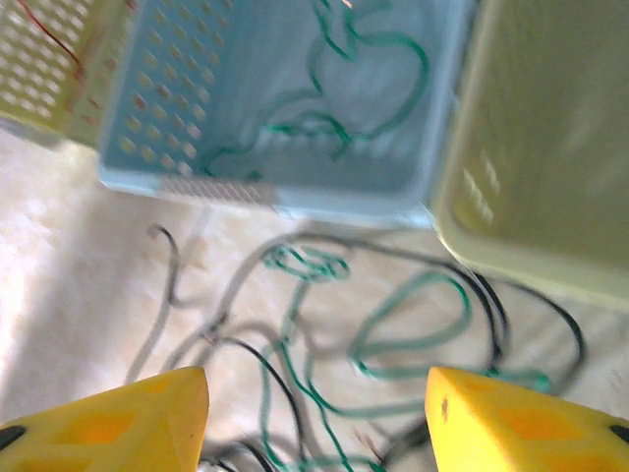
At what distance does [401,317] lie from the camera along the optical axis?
0.21m

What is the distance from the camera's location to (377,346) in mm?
218

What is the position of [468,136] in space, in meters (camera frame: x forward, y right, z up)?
(0.131, 0.052, 0.035)

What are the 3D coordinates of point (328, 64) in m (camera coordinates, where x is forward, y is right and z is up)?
(0.265, 0.010, 0.121)

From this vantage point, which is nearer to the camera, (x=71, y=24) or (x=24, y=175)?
(x=71, y=24)

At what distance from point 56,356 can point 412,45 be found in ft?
1.33

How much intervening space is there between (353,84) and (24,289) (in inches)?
16.09

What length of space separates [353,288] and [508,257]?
0.12 meters

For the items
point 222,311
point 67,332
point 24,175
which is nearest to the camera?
point 222,311

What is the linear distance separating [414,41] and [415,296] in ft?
0.51

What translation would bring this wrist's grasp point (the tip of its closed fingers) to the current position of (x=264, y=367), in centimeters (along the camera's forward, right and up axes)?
(15.7, -3.3, -4.7)

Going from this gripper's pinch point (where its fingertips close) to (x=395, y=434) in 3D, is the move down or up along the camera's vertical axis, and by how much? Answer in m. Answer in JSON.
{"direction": "down", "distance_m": 0.068}

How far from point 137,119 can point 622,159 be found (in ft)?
0.89

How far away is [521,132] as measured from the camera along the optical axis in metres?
0.20

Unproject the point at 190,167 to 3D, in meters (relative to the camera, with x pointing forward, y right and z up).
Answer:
(0.291, -0.094, 0.055)

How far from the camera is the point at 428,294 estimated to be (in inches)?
8.24

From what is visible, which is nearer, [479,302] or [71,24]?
[479,302]

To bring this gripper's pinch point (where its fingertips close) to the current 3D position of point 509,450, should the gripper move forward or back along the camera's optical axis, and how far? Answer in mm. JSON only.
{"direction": "back", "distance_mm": 35}

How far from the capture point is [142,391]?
76 mm

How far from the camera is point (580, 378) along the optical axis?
171 mm

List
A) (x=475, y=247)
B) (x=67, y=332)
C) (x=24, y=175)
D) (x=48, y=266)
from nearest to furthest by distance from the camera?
(x=475, y=247)
(x=67, y=332)
(x=48, y=266)
(x=24, y=175)

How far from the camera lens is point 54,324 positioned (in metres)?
0.38

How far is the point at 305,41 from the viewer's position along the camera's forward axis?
279mm

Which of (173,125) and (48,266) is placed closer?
(173,125)

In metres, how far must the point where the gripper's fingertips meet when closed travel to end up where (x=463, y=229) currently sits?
0.07

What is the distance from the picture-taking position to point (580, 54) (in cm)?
19.0

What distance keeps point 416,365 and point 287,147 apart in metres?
0.16
